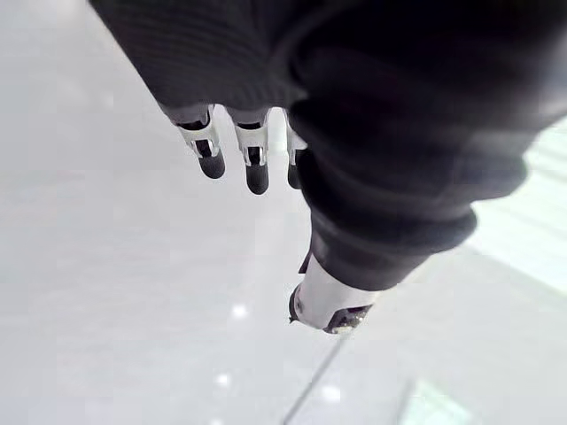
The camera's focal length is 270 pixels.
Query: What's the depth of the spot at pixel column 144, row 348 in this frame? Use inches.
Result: 23.1 in
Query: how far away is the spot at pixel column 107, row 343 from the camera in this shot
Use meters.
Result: 0.551 m
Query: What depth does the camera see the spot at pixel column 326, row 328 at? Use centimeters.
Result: 20.3 cm
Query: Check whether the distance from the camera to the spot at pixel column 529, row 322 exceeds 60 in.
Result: Nope
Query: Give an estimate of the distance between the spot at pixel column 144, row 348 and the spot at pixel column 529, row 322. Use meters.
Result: 1.181 m
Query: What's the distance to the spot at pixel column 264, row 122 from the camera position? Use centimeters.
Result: 15.9 cm
